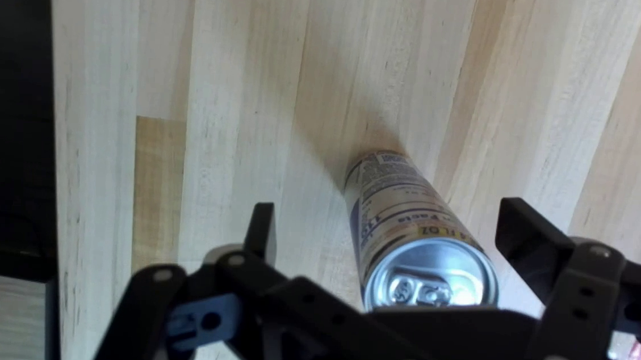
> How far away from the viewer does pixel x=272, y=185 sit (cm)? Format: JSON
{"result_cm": 28.8}
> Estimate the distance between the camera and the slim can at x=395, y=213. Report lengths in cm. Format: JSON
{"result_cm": 18.6}
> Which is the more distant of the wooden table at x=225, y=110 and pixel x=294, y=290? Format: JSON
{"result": "wooden table at x=225, y=110"}
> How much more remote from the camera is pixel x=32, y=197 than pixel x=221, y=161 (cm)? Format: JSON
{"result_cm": 82.0}
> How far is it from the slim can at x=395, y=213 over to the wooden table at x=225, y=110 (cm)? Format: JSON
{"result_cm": 14.2}
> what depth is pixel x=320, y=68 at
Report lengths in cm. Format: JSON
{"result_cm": 26.3}
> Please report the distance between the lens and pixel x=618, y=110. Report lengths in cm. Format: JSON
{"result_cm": 27.3}
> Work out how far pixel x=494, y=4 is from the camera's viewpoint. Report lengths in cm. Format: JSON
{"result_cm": 25.2}
